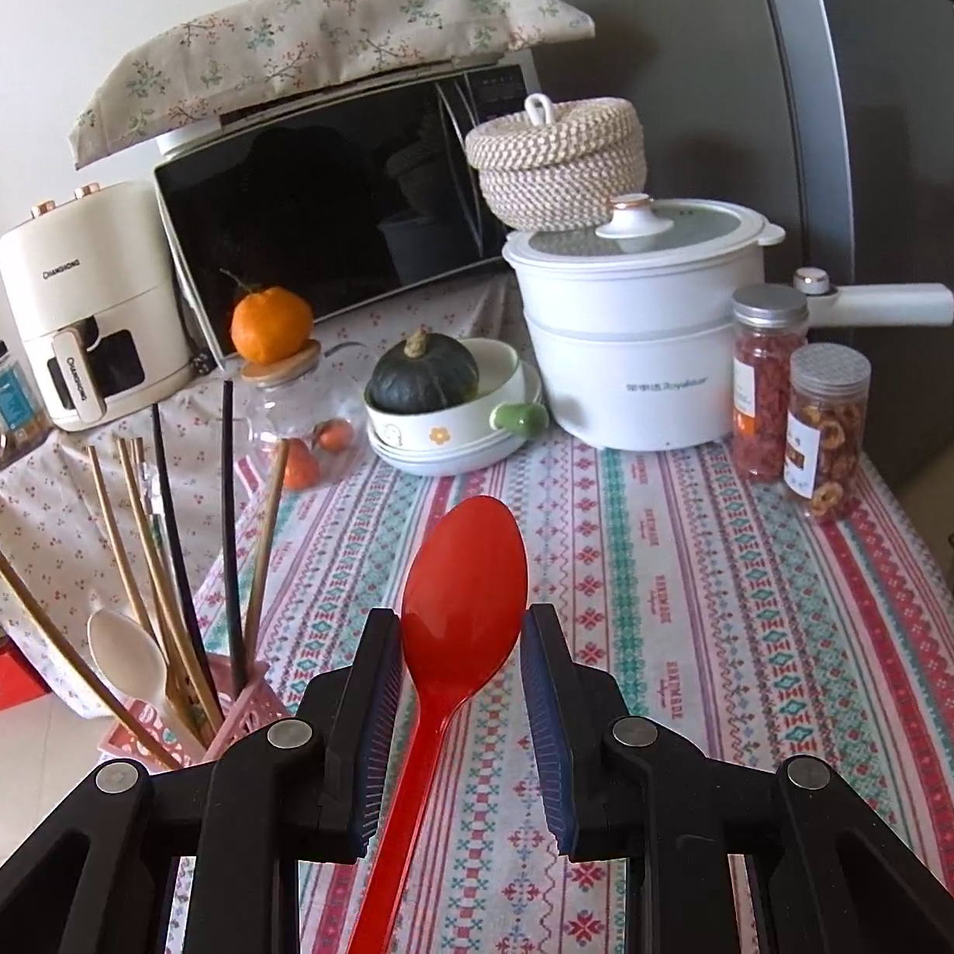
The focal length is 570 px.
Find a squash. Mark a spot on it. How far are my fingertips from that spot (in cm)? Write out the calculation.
Where the fingertips would meet: at (466, 625), depth ≈ 12.9 cm
Squash: at (426, 371), depth ≈ 50.7 cm
Forward = object depth − fingertip depth = 50.7 − 12.9 = 37.8 cm
Right of the fingertips ≈ -3.3 cm
Down from the fingertips ≈ -12.2 cm
Total distance = √(forward² + right² + down²) = √(37.8² + (-3.3)² + (-12.2)²) = 39.9 cm
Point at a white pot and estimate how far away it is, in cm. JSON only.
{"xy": [659, 392], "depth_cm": 43.6}
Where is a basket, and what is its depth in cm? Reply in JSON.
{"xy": [551, 164], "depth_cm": 43.9}
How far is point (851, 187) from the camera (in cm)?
44.0
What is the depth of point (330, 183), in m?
0.585
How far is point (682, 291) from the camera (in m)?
0.385
